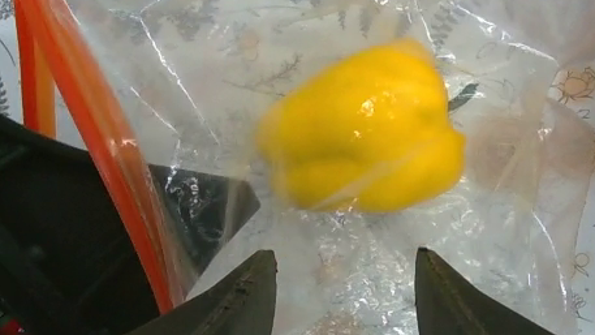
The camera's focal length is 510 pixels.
### What's the camera's distance to the yellow fake pepper? Give it in cm. No need to be exact.
Approximately 21 centimeters.

